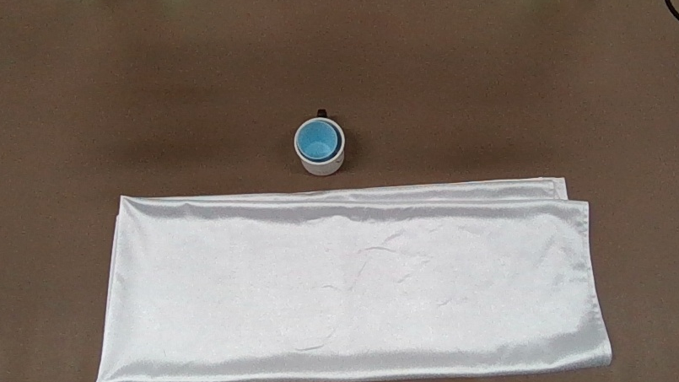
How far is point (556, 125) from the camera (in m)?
1.14
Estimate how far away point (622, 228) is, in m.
1.06
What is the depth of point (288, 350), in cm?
100.0
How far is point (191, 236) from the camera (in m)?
1.07
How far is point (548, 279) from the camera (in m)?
1.03
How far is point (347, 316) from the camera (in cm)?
101.4
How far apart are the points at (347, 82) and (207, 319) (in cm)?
55.0
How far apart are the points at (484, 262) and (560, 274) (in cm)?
14.0
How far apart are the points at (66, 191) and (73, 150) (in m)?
0.09
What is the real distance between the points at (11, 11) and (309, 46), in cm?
69.4
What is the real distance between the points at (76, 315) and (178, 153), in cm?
35.9
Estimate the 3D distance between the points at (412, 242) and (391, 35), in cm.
45.9
